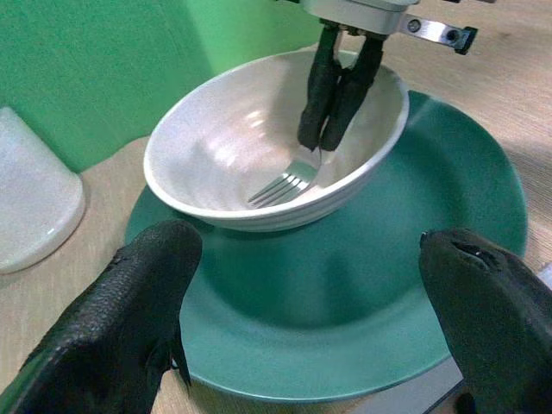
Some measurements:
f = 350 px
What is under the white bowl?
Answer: A dark green plate
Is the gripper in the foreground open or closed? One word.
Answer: Open
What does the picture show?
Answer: A tilted white bowl sits over a dark green plate on a table, with a fork held in the bowl by a second gripper and two dark gripper fingers in the foreground.
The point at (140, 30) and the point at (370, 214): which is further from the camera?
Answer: The point at (140, 30)
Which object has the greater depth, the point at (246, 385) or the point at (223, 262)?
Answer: The point at (223, 262)
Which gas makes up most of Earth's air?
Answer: Nitrogen
